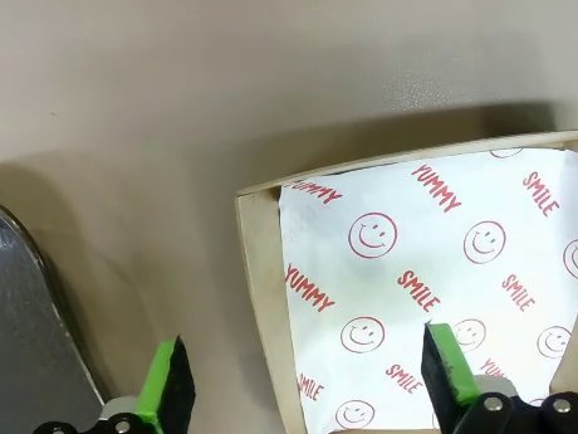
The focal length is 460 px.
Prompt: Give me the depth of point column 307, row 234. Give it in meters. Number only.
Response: 0.167

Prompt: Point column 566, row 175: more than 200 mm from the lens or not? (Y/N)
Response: N

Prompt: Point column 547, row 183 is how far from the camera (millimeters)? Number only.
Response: 158

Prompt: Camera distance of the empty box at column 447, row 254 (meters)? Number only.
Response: 0.170

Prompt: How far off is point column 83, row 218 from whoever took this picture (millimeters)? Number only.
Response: 164

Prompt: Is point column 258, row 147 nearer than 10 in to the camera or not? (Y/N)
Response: Y

